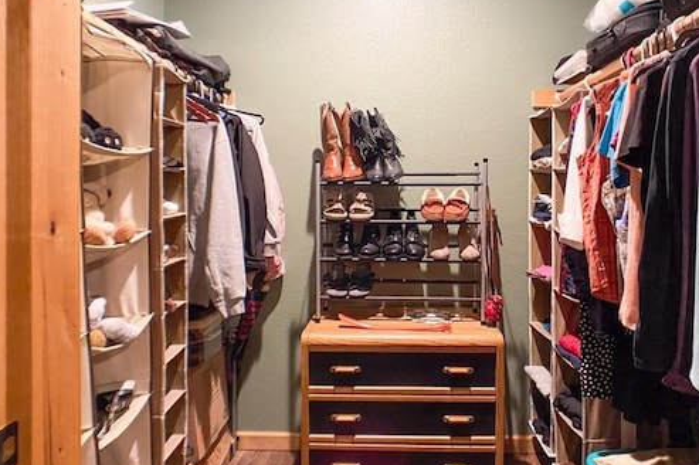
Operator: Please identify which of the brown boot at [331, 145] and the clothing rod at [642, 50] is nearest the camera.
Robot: The clothing rod
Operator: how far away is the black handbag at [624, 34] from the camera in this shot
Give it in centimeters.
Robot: 152.5 centimeters
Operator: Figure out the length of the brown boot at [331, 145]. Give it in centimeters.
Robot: 28.9 centimeters
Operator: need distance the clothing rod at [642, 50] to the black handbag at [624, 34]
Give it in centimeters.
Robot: 14.4 centimeters
